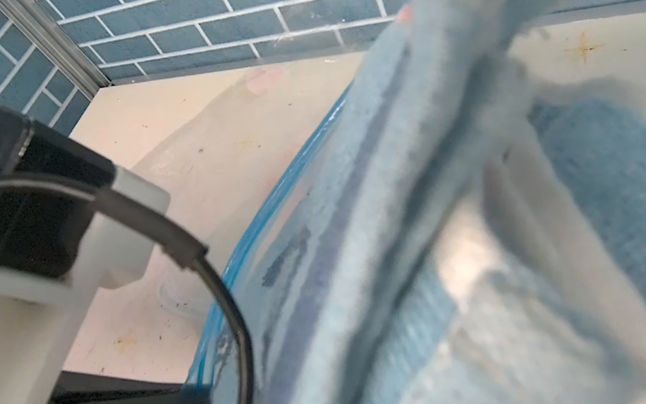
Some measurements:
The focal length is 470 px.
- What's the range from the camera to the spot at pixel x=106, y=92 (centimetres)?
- 69.4 centimetres
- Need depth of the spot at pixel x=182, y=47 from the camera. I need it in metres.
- 0.638 metres
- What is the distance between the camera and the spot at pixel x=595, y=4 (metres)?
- 0.428 metres
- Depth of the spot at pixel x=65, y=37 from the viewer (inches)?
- 26.8 inches
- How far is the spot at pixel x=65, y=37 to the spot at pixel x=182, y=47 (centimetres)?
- 19.6 centimetres
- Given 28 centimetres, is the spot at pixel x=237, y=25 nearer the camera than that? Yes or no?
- no
